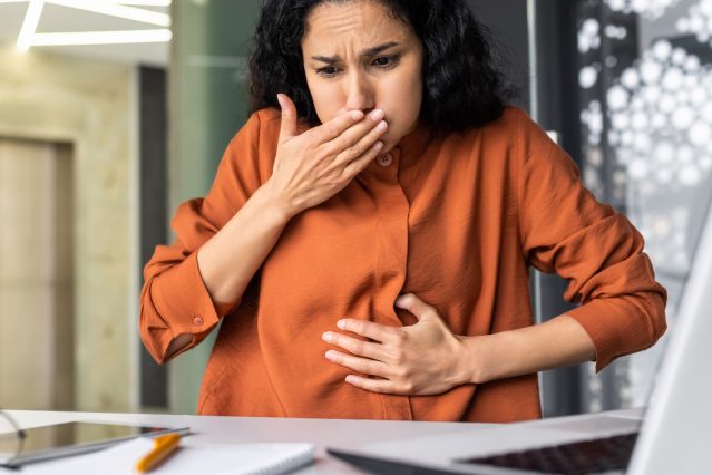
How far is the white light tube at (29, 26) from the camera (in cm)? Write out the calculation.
Edge pixels: (37, 1), (21, 51)
Real span across the line of sight ≈ 35.5 cm
Apparent span = √((37 - 21)² + (51 - 1)²) = 52 px
Focal length ≈ 1010 px
Depth = focal length × real span / apparent span = 1010 × 35.5 / 52 = 689.5 cm
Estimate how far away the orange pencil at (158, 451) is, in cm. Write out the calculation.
Edge pixels: (135, 471), (178, 433)
Real span across the line of sight ≈ 4.1 cm
Apparent span = √((178 - 135)² + (471 - 433)²) = 57 px
Depth = focal length × real span / apparent span = 1010 × 4.1 / 57 = 72.6 cm
